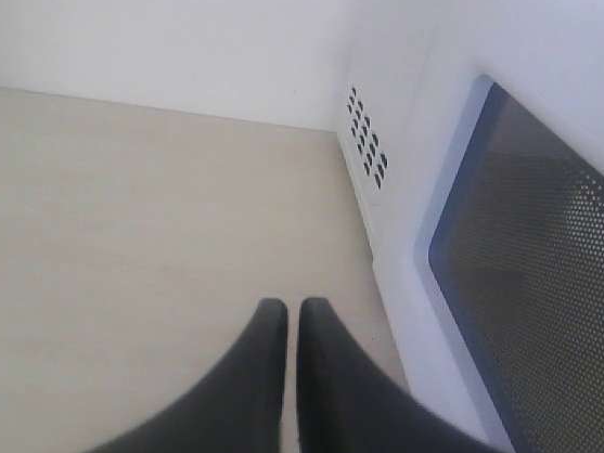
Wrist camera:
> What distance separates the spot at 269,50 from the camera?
about 576 mm
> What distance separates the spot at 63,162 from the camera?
about 490 mm
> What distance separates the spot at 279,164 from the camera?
about 558 mm
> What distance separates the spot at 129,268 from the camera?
about 388 mm
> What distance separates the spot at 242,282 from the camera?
about 396 mm
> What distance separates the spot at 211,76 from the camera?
about 587 mm
